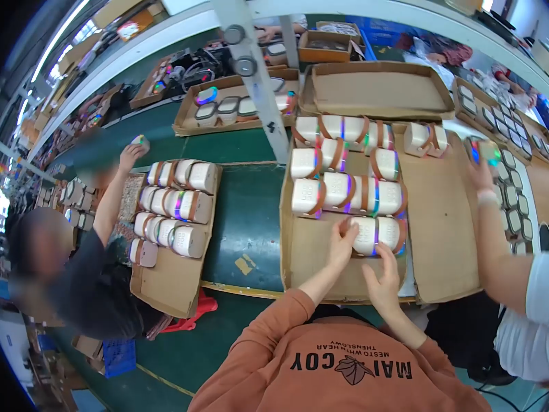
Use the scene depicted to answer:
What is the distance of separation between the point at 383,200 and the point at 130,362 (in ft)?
6.955

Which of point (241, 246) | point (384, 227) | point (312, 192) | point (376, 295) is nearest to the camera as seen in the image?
point (376, 295)

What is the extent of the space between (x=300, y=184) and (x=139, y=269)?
651mm

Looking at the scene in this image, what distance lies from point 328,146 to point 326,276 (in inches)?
12.92

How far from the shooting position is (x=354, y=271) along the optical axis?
49.1cm

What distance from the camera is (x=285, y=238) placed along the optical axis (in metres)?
0.542

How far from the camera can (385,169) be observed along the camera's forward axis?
47.6cm

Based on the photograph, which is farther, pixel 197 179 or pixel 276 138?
pixel 197 179

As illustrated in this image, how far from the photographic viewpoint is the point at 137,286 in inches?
24.47

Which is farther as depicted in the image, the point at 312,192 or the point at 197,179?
the point at 197,179

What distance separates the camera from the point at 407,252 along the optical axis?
0.457m

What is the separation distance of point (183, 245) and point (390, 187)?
579 mm

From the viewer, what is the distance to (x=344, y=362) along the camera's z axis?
0.204 meters

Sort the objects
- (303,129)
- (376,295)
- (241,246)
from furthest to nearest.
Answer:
1. (241,246)
2. (303,129)
3. (376,295)

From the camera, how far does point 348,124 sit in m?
0.544

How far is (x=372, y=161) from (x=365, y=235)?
0.190m

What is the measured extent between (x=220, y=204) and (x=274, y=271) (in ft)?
0.918

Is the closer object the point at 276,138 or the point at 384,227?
the point at 384,227

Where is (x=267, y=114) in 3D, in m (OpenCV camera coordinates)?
(-0.020, -0.211, 0.455)

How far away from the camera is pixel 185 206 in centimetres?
59.7

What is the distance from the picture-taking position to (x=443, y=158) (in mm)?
528

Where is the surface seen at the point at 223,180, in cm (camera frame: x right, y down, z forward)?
(-17.3, -8.7, 69.5)

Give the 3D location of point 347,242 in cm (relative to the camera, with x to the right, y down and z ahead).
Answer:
(15.0, 7.5, 41.3)
